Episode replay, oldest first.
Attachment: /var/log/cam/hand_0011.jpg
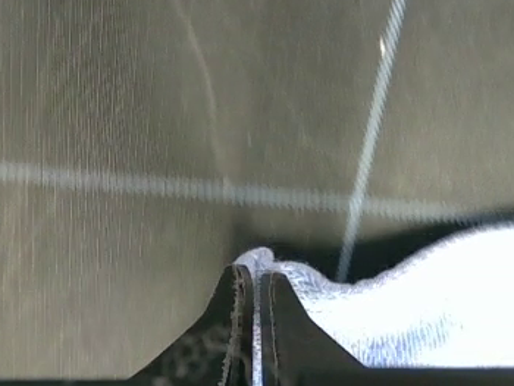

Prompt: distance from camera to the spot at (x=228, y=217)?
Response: 0.154 m

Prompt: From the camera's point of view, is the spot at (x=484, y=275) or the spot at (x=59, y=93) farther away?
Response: The spot at (x=484, y=275)

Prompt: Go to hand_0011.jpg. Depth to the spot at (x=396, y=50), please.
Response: 0.143 m

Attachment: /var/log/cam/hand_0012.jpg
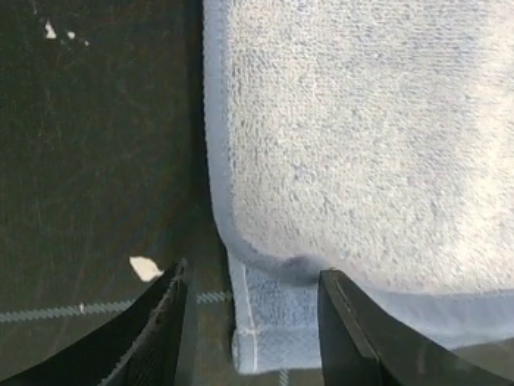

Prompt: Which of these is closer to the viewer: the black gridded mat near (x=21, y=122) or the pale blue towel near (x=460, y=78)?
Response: The black gridded mat

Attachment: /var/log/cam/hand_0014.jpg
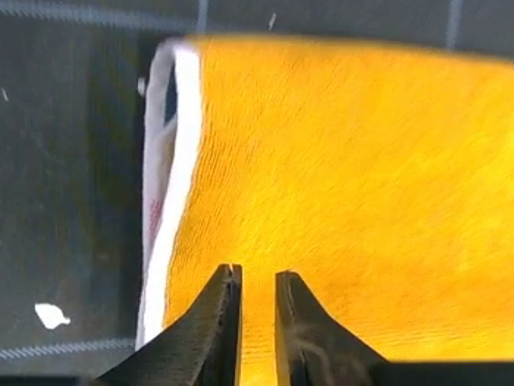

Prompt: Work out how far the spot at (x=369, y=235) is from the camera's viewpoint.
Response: 0.209 m

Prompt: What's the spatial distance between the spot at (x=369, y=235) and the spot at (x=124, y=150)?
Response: 0.091 m

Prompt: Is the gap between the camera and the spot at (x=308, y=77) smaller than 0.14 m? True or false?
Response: False

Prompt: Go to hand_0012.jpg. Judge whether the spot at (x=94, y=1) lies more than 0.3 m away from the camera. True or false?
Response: False

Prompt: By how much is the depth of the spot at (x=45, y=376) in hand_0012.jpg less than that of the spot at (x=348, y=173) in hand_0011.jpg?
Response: 0.073 m

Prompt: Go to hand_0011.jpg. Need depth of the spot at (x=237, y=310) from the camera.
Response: 0.111 m

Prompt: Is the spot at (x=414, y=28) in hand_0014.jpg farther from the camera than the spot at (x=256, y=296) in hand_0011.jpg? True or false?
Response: True

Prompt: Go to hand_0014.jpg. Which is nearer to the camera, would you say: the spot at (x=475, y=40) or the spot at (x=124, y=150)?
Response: The spot at (x=124, y=150)

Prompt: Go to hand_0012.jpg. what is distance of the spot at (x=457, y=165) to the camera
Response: 0.205 m

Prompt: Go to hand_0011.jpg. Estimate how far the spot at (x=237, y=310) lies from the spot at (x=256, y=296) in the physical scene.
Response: 0.012 m

